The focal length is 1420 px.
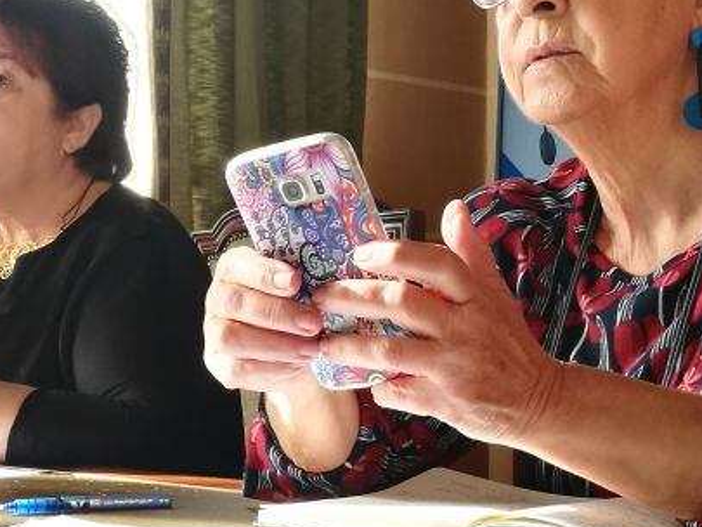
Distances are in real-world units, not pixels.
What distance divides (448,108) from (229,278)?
11.8 ft

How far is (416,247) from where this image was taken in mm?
865

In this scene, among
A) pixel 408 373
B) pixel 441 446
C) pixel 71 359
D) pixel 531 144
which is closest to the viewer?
pixel 408 373

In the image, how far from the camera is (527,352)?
36.9 inches

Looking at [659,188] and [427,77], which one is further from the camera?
[427,77]

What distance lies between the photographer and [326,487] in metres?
1.25

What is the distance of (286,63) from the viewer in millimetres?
3848

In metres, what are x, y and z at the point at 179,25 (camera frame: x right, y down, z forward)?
(-0.44, -0.61, 3.60)

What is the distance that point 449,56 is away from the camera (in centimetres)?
452

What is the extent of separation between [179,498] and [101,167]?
1.17 metres

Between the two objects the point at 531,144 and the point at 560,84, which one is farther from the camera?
the point at 531,144

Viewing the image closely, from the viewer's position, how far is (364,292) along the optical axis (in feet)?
2.90

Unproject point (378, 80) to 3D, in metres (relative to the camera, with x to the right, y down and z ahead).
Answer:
(0.08, -0.54, 4.30)

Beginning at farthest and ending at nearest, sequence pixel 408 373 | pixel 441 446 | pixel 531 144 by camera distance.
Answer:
pixel 531 144 > pixel 441 446 > pixel 408 373

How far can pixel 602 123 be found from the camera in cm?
139

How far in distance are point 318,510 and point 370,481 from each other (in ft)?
0.90

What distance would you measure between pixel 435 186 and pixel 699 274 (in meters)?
3.15

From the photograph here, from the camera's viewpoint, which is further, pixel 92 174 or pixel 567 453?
pixel 92 174

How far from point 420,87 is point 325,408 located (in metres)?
3.27

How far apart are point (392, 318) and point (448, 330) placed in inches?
1.5

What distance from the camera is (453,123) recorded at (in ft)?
14.9

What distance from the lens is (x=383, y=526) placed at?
36.7 inches

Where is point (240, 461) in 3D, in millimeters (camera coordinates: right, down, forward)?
(-144, 259, 1839)
